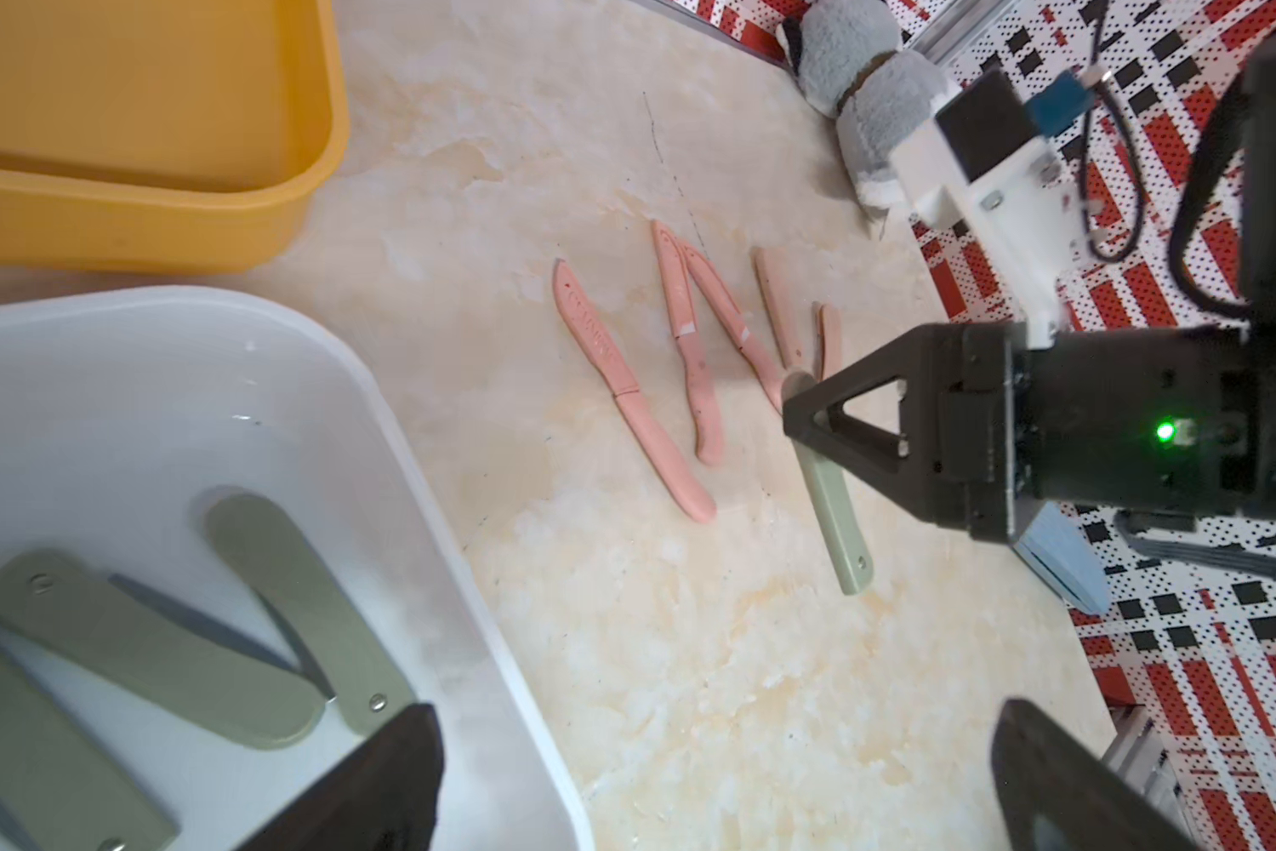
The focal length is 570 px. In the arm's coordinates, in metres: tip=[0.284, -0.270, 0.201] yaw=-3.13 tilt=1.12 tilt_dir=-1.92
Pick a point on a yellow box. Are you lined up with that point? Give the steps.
Yellow box: pixel (119, 109)
Going straight down, the gripper lands at: (428, 751)
Error right in the picture ≈ -0.176 m
Error up in the picture ≈ 0.215 m
Picture right, in the arm's axes = (cos(yaw), sin(yaw)) = (cos(-3.13), sin(-3.13)) = (-1.000, -0.012)
Picture up, in the arm's axes = (-sin(yaw), cos(yaw)) = (0.012, -1.000)
Move = error right × picture right + error up × picture up = -0.176 × (-1.000, -0.012) + 0.215 × (0.012, -1.000) = (0.179, -0.213) m
Target = tip + move = (0.284, -0.270) + (0.179, -0.213) = (0.463, -0.483) m
Distance to move = √(0.179² + (-0.213)²) = 0.278 m
Lined up (within 0.02 m)? 0.278 ≥ 0.02, so no
